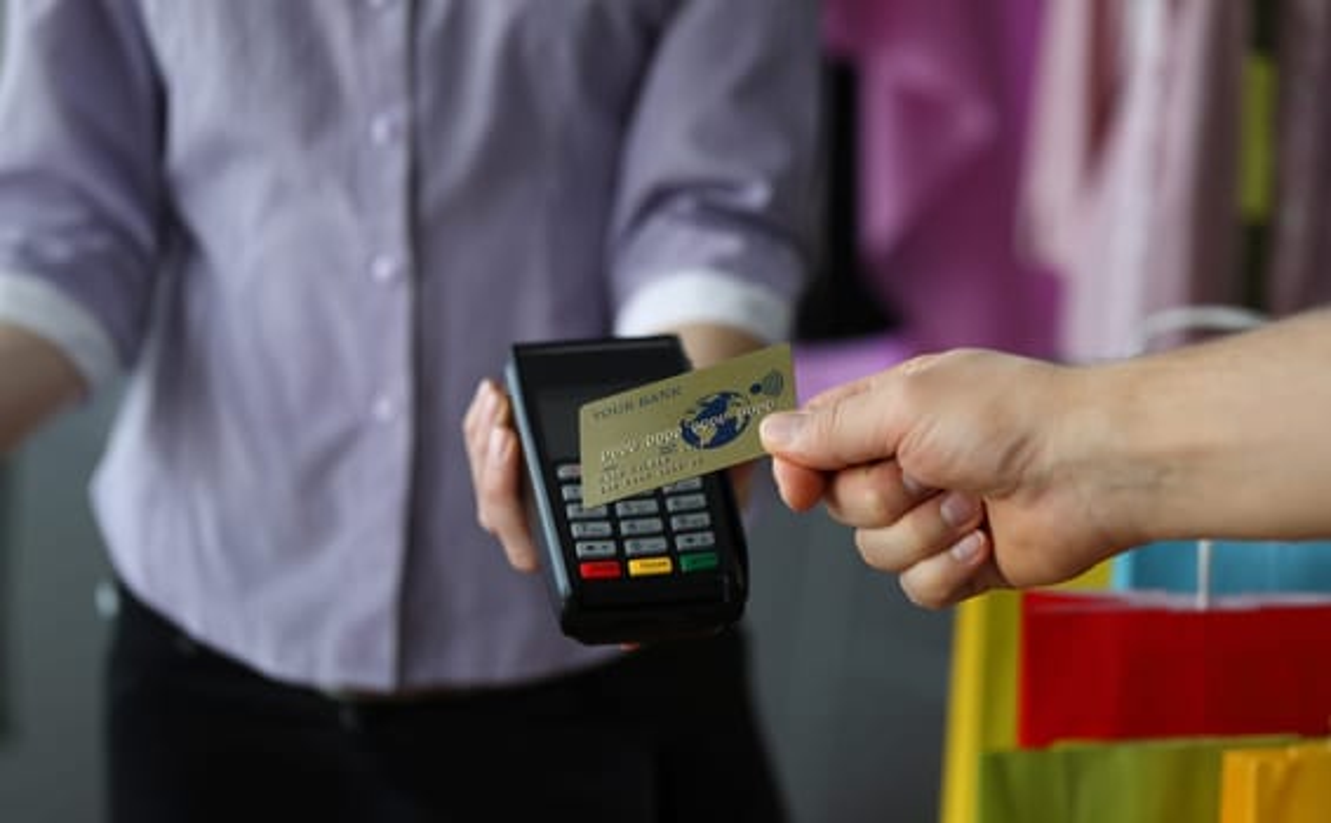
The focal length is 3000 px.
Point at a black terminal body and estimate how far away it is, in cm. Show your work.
Pixel: (636, 532)
Edge pixels: (549, 344), (680, 636)
Size in the image = sqrt((680 - 549)^2 + (636 - 344)^2) = 320 px
True size: about 13.8 cm
Depth = focal length * true size / size in the image = 3000 * 13.8 / 320 = 129.4 cm
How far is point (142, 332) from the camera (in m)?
1.664
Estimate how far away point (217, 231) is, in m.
1.621
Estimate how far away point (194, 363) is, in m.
1.658
